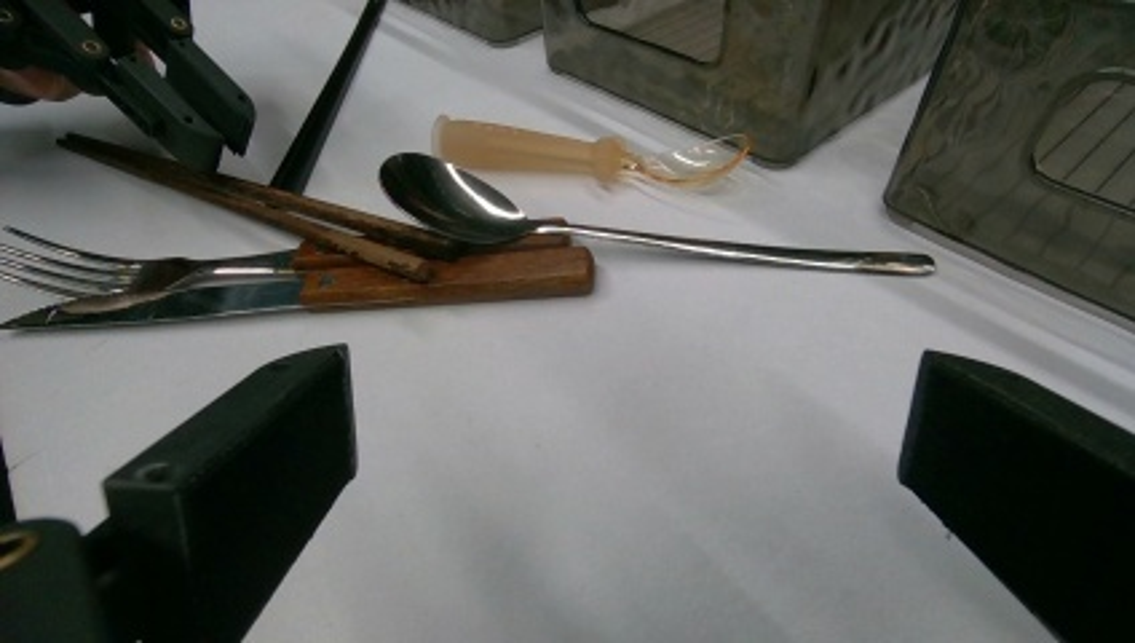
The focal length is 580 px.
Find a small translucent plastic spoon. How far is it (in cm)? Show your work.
Pixel: (477, 146)
Endpoints: (433, 143), (741, 162)
Apparent size = sqrt((741 - 433)^2 + (162 - 143)^2) = 309 px
True size: about 12.5 cm
Distance from the camera = focal length * true size / apparent size = 580 * 12.5 / 309 = 23.5 cm
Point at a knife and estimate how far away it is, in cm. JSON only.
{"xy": [534, 274], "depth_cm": 18.8}
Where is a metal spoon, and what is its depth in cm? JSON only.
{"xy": [434, 191], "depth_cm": 19.1}
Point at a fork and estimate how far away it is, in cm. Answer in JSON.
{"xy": [73, 274], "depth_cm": 21.9}
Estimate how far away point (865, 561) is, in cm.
12.9
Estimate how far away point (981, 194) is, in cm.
17.8
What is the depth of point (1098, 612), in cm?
6.3
